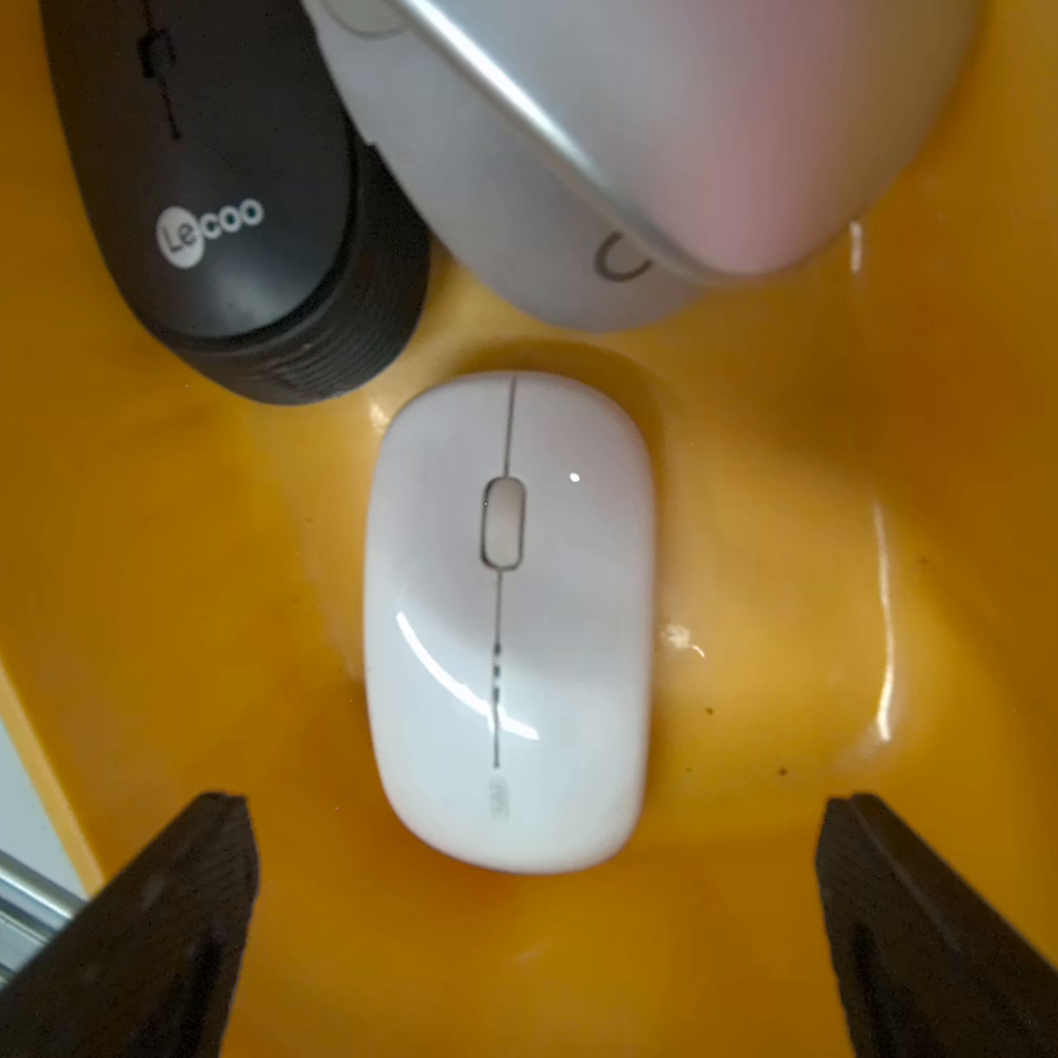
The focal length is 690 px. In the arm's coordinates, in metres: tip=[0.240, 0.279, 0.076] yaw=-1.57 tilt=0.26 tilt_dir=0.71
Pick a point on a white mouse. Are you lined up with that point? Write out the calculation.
White mouse: pixel (510, 564)
Where the gripper would land: (593, 652)
Error right in the picture: about -0.017 m
Error up in the picture: about 0.016 m
Picture right, in the arm's axes = (cos(yaw), sin(yaw)) = (cos(-1.57), sin(-1.57)) = (0.001, -1.000)
Picture up, in the arm's axes = (-sin(yaw), cos(yaw)) = (1.000, 0.001)
Move = error right * picture right + error up * picture up = -0.017 * (0.001, -1.000) + 0.016 * (1.000, 0.001) = (0.016, 0.017) m
New position = tip + move = (0.240, 0.279) + (0.016, 0.017) = (0.256, 0.296) m
Distance to move = sqrt(0.016^2 + 0.017^2) = 0.023 m
Lined up (within 0.02 m)? 0.023 >= 0.02, so no
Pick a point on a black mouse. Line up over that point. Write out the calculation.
Black mouse: pixel (262, 237)
Where the gripper would land: (593, 652)
Error right in the picture: about -0.060 m
Error up in the picture: about 0.074 m
Picture right, in the arm's axes = (cos(yaw), sin(yaw)) = (cos(-1.57), sin(-1.57)) = (0.001, -1.000)
Picture up, in the arm's axes = (-sin(yaw), cos(yaw)) = (1.000, 0.001)
Move = error right * picture right + error up * picture up = -0.060 * (0.001, -1.000) + 0.074 * (1.000, 0.001) = (0.074, 0.060) m
New position = tip + move = (0.240, 0.279) + (0.074, 0.060) = (0.314, 0.339) m
Distance to move = sqrt(0.074^2 + 0.060^2) = 0.095 m
Lined up already (within 0.02 m)? 0.095 >= 0.02, so no
